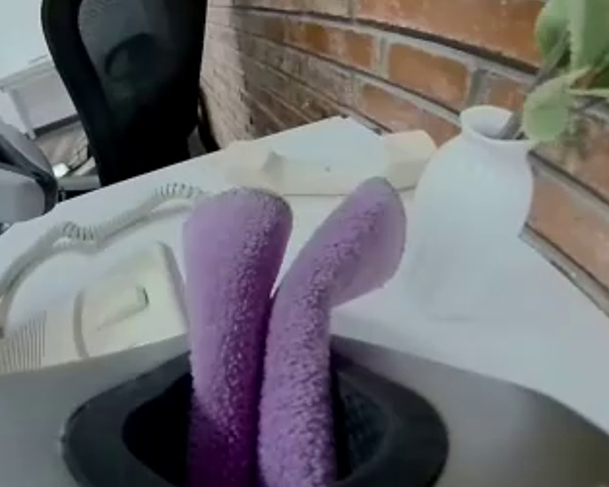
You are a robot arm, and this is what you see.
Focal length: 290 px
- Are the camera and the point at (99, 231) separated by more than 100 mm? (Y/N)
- Y
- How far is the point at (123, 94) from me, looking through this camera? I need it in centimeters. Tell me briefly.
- Seen from the camera, the point at (123, 94) lies at a depth of 38.2 cm.
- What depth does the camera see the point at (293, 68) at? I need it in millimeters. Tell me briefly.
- The point at (293, 68) appears at a camera distance of 464 mm.
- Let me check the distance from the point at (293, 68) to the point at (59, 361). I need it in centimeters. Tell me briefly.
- The 3D distance between the point at (293, 68) and the point at (59, 361) comes to 52.3 cm.
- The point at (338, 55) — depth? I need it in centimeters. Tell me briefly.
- The point at (338, 55) sits 34.5 cm from the camera.
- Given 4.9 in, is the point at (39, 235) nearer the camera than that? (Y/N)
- N
